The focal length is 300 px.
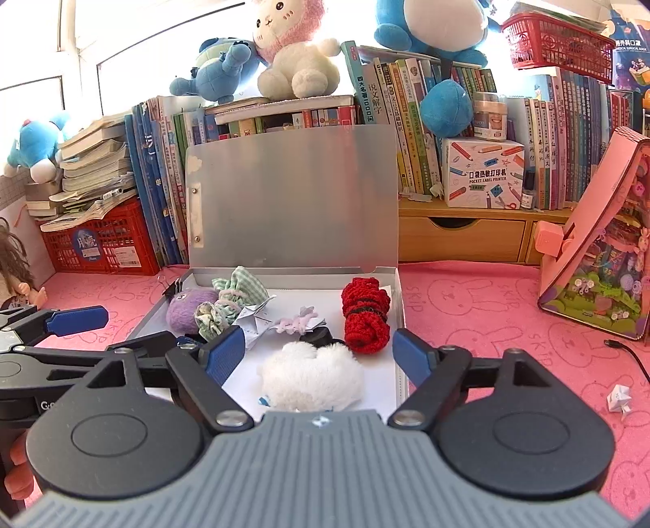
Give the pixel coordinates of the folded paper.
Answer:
[256, 321]

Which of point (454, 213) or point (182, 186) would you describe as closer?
point (454, 213)

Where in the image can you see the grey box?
[399, 321]

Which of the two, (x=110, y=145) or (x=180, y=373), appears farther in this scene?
(x=110, y=145)

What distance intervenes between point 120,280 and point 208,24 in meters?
0.566

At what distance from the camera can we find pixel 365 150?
364 millimetres

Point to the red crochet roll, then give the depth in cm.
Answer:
(365, 317), 28.5 cm

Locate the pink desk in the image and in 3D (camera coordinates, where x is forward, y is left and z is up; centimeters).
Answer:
(479,301), at (34.9, -20.1, -5.4)

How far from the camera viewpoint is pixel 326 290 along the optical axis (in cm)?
39.1

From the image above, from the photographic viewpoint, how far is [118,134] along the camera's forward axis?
15.24 inches

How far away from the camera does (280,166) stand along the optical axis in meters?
0.397

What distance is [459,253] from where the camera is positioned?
0.409 metres

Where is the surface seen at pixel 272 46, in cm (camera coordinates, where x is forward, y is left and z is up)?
(40.4, 8.2, 34.8)

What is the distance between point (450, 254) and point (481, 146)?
6.35 inches

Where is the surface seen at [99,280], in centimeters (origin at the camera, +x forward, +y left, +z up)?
(47.8, 43.9, -4.3)

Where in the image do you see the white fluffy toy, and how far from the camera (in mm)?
[313, 375], 227 mm

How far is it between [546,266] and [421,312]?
0.197 m

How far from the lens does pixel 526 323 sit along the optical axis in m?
0.298

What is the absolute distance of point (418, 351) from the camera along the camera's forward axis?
3.94 inches

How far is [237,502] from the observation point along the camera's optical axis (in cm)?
3.3

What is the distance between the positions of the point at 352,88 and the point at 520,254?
35.0 cm
